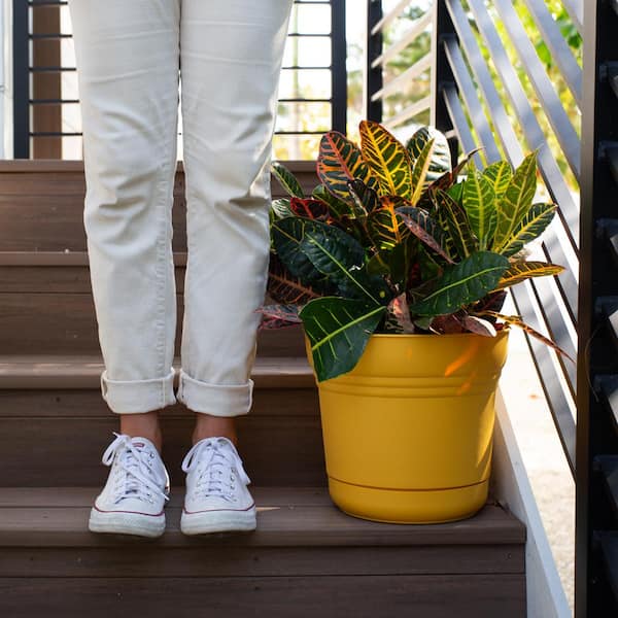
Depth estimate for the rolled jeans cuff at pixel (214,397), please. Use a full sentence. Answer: In this image, the depth of the rolled jeans cuff at pixel (214,397) is roughly 2.07 m.
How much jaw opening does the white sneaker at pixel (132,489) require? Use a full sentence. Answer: For the white sneaker at pixel (132,489), the width is 0.10 m.
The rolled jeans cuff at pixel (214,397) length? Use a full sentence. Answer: Taking its longest dimension, the rolled jeans cuff at pixel (214,397) measures about 0.11 m.
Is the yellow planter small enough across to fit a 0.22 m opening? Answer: Nope
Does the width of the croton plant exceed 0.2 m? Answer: Yep
